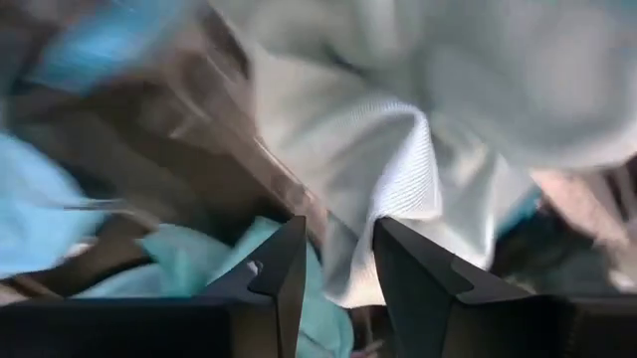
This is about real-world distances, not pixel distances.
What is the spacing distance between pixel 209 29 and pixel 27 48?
11.0cm

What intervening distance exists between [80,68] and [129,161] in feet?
0.210

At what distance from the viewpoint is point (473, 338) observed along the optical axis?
0.053 meters

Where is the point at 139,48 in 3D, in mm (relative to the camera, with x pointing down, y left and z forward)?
(-75, 103, 187)

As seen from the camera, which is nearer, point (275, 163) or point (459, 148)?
point (459, 148)

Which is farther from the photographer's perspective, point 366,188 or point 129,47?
point 129,47

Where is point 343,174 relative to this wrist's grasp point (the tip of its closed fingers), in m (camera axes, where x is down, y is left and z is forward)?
(-0.020, -0.001, 0.032)

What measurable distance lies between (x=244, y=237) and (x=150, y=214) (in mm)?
74

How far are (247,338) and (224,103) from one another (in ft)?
0.594

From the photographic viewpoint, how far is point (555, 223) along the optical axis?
0.230 m

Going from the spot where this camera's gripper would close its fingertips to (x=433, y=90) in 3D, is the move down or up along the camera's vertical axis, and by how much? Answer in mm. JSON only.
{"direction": "up", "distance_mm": 61}

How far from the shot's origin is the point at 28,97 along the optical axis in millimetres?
202

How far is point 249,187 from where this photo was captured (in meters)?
0.230

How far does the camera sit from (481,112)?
14.9 centimetres

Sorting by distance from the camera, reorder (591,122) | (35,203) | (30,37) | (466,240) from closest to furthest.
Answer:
(591,122), (466,240), (30,37), (35,203)

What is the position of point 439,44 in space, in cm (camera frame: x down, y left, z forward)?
(-6.0, -5.5, 14.5)

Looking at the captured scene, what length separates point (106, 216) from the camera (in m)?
0.245

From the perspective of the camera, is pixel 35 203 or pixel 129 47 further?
pixel 35 203

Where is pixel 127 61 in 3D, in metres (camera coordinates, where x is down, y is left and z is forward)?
(-0.069, 0.112, 0.190)

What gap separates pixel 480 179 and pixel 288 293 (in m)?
0.139

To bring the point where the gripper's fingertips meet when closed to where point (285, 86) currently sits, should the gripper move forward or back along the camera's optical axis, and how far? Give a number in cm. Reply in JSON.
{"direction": "forward", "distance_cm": 5.0}

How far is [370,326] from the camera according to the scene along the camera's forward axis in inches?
11.63

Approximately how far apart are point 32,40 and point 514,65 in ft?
0.831

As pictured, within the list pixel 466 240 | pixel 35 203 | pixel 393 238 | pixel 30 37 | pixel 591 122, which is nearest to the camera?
pixel 393 238

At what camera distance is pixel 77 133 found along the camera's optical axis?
21.3 cm

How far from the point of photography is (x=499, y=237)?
0.779ft

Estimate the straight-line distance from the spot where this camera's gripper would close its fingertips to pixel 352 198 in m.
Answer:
0.026
